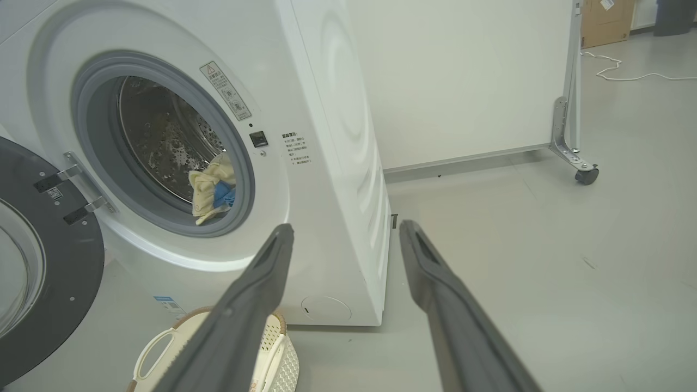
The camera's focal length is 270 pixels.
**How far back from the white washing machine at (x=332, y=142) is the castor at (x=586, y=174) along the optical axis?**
380 millimeters

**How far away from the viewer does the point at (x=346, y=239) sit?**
429 millimeters

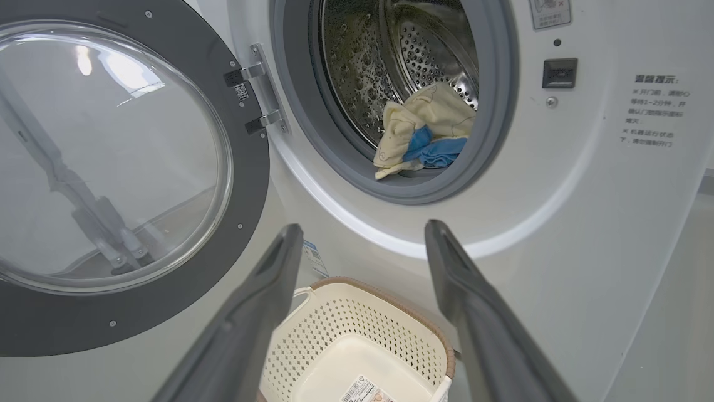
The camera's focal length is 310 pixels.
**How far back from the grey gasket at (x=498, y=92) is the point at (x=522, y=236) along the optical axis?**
48 millimeters

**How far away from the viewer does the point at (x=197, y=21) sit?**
389 millimeters

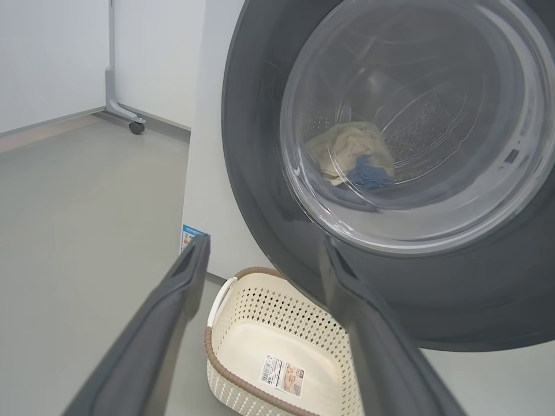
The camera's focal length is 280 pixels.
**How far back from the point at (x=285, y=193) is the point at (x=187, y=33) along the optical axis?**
527 millimeters

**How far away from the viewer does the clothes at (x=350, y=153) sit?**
501 millimeters

